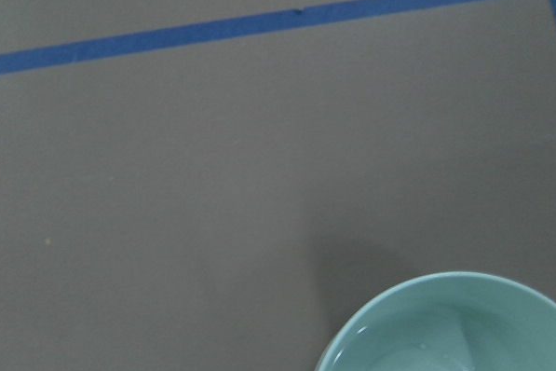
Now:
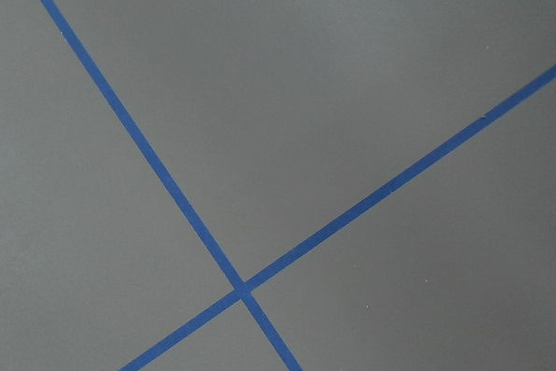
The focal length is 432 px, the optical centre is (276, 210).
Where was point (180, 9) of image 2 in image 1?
out of view
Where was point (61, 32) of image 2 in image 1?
out of view
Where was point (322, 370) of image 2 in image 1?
out of view
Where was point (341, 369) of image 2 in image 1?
out of view
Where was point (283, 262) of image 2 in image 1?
out of view
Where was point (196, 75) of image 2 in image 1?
out of view
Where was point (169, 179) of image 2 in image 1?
out of view
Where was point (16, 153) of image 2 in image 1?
out of view
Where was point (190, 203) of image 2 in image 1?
out of view
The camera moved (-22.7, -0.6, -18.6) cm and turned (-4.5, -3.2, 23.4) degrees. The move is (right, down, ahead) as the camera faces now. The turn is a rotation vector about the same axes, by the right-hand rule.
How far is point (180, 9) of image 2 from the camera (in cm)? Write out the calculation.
Same point in image 1: out of view, so can't triangulate
Depth ≈ 40.4 cm
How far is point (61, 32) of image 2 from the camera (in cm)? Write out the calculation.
Same point in image 1: out of view, so can't triangulate
Depth ≈ 40.6 cm
